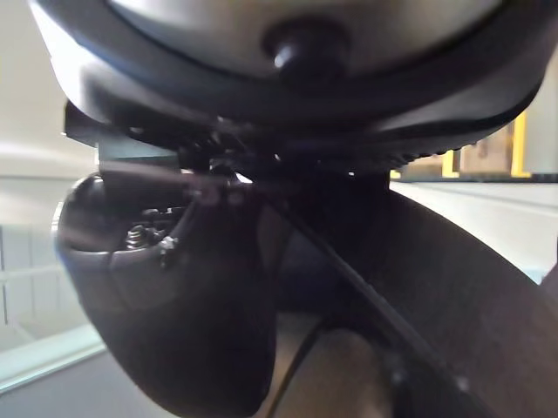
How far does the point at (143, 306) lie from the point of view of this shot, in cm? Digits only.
5.4
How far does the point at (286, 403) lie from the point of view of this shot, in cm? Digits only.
6.5
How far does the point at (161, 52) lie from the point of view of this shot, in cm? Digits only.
4.8
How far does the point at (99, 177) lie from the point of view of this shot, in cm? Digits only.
6.0
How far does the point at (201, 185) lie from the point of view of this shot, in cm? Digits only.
6.2
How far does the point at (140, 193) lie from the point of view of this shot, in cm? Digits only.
6.1
